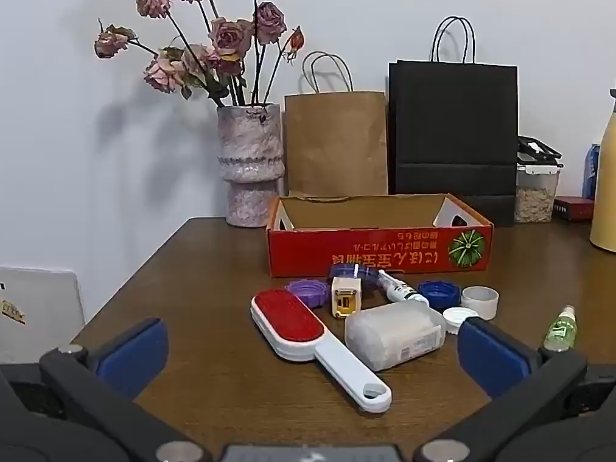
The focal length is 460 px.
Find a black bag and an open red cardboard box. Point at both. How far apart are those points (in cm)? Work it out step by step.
Black bag: pixel (454, 132), depth ≈ 83.6 cm
Open red cardboard box: pixel (378, 254), depth ≈ 62.6 cm
Offset across the image ≈ 27.7 cm
Depth offset = 83.6 - 62.6 = 21.0 cm
Distance = √(offset across the image² + depth offset²) = √(27.7² + 21.0²) = 34.8 cm
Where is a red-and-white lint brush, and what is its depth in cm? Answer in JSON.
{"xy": [311, 339], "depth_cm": 41.6}
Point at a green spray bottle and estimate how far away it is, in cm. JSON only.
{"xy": [560, 330], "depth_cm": 39.1}
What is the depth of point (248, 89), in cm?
92.5
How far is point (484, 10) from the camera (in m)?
0.876
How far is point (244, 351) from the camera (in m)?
0.444
